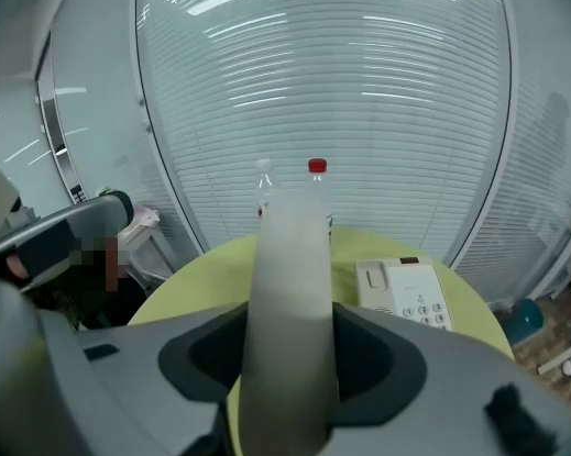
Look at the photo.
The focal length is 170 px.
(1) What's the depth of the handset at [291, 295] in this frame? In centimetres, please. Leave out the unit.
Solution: 10.2
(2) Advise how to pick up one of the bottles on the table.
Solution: Grip it gently around the middle, keeping it upright.
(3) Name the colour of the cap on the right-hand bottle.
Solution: The cap on the right-hand bottle is red.
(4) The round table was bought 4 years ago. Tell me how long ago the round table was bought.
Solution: The round table was bought 4 years ago.
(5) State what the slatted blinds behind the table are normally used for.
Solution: Blocking light and giving privacy.
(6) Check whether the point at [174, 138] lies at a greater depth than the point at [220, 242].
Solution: No.
